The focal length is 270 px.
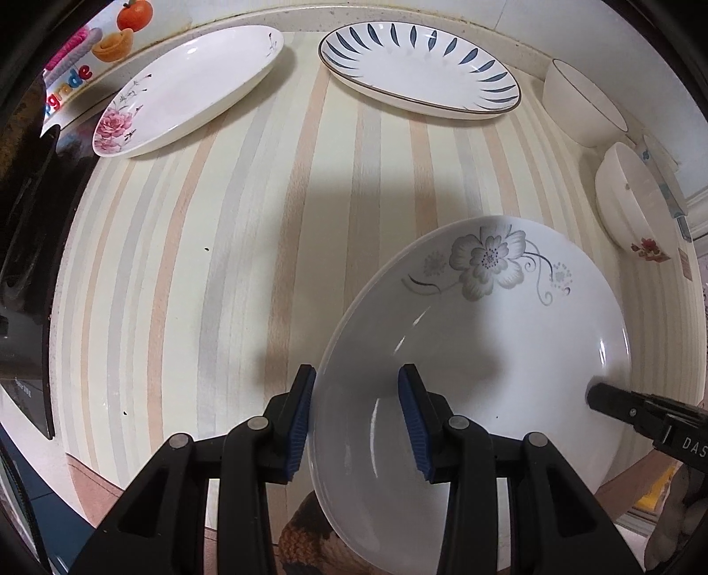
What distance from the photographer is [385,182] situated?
16.2cm

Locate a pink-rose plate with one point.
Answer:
(186, 89)

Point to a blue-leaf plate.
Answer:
(421, 66)

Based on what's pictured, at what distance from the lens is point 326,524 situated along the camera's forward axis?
0.364 ft

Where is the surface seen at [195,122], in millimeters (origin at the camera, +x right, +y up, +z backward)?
(-123, 136, -150)

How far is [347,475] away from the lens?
0.11 metres

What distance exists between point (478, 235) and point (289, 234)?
104 millimetres

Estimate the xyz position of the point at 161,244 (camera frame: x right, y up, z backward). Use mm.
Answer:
(-131, 37, -147)

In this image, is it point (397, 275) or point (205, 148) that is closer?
point (397, 275)

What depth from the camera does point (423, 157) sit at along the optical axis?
169mm

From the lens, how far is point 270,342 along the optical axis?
5.50 inches

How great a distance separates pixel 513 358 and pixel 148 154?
0.32 metres

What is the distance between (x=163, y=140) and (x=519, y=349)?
0.29 metres

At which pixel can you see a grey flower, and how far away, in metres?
(488,258), 0.133 metres

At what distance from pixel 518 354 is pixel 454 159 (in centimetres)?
14.0

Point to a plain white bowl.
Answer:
(583, 105)

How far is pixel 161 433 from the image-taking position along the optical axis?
0.12 metres

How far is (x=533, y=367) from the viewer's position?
0.446 ft

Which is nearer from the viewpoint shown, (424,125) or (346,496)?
(346,496)

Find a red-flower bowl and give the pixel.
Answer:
[632,207]

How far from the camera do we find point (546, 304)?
14.0 cm
